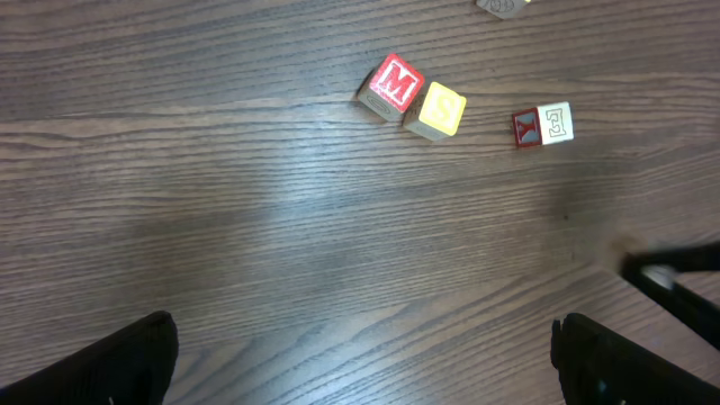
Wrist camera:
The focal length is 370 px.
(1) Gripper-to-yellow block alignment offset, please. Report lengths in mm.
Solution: 57 to the right; 21 up
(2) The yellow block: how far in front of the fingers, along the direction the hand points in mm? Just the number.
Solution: 187
